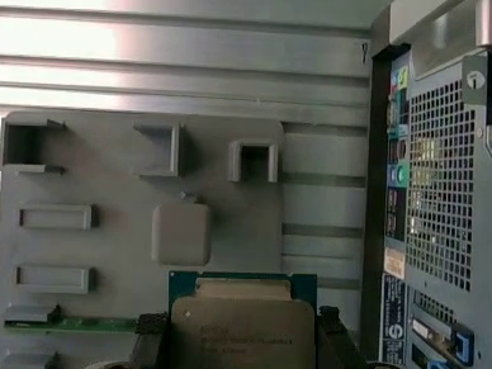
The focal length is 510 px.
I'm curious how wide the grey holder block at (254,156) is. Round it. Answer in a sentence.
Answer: The grey holder block at (254,156) measures 0.03 meters across.
